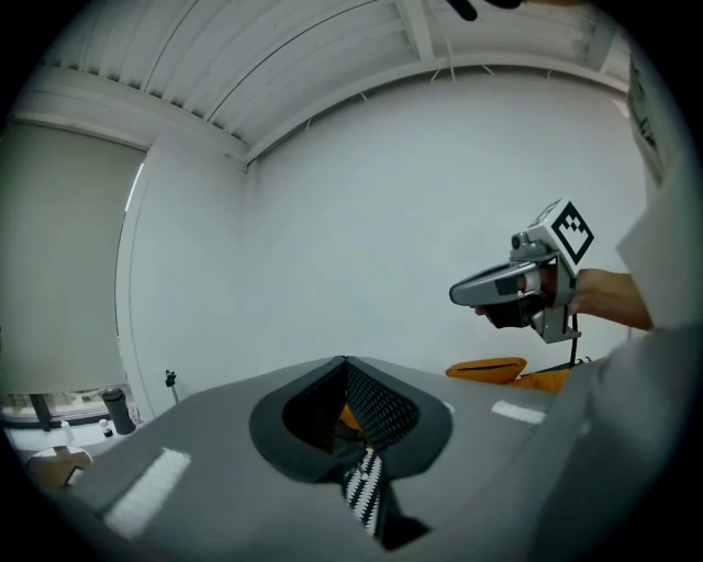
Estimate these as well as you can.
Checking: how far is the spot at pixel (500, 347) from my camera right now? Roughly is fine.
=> 26in
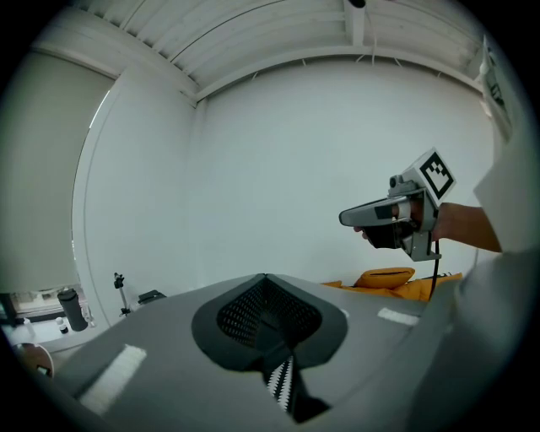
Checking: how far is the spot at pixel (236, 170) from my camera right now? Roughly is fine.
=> 44in
